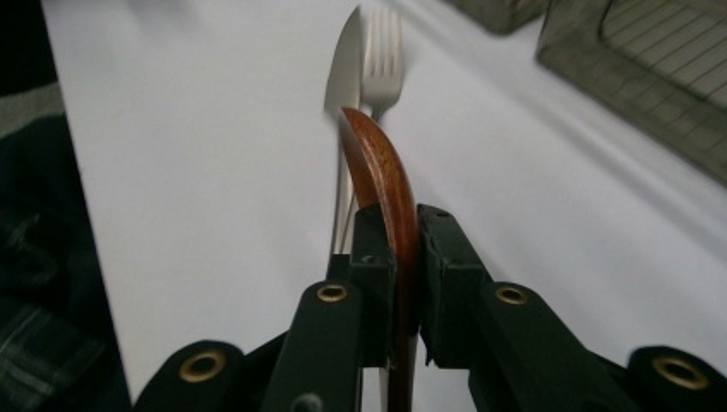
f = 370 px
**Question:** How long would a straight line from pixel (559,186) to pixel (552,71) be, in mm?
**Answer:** 77 mm

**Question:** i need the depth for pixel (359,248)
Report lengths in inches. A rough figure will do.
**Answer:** 3 in

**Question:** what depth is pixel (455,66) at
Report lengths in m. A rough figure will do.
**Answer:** 0.23 m

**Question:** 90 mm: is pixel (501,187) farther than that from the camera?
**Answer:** yep

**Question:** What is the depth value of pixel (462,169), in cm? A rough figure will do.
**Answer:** 19 cm

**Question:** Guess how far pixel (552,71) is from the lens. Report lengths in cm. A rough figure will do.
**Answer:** 21 cm

